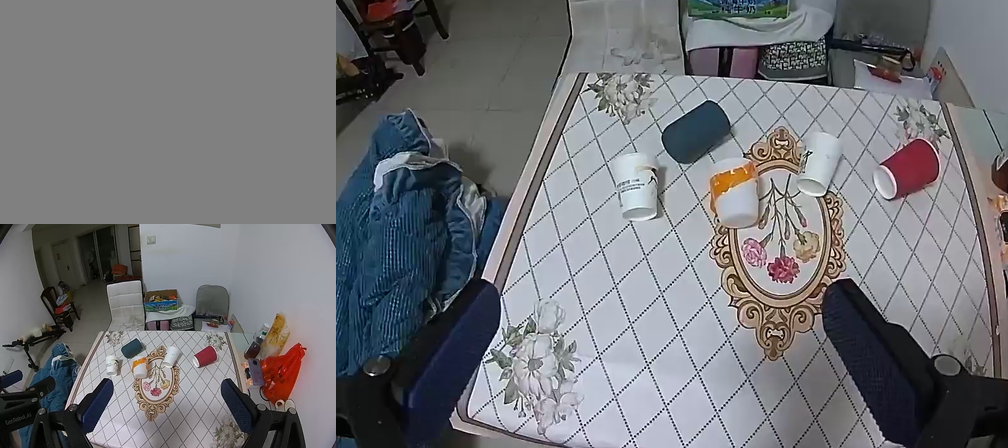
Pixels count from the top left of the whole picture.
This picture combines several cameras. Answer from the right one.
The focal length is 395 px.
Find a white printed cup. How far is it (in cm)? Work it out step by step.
Pixel: (635, 186)
Edges: (631, 154), (646, 220)
Size in the image = √((646 − 631)² + (220 − 154)²) = 68 px
Real size ≈ 10.4 cm
Depth = focal length × real size / size in the image = 395 × 10.4 / 68 = 60.4 cm
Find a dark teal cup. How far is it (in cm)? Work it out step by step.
Pixel: (696, 131)
Edges: (667, 153), (726, 114)
Size in the image = √((726 − 667)² + (153 − 114)²) = 71 px
Real size ≈ 12.1 cm
Depth = focal length × real size / size in the image = 395 × 12.1 / 71 = 67.3 cm
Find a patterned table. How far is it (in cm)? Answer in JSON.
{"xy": [656, 340], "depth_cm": 50.2}
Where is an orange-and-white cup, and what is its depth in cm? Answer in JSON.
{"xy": [737, 197], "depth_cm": 56.4}
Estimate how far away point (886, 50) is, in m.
1.227
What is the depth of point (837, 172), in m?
0.647
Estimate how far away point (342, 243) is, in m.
0.892
